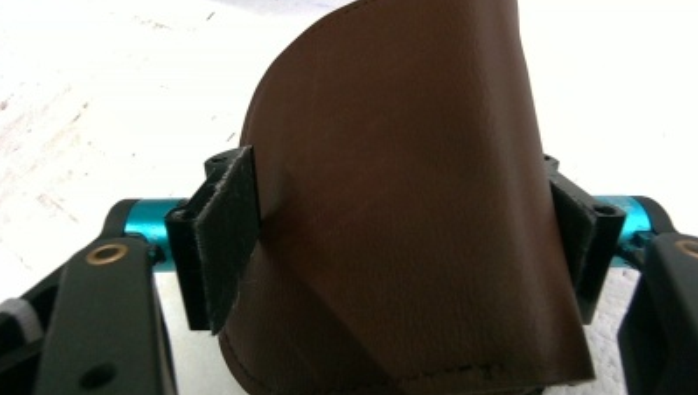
**Which is nearer to us in this shot, the point at <247, 90> or the point at <121, 21>?**
point at <247, 90>

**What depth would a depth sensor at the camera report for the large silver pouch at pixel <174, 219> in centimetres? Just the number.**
not found

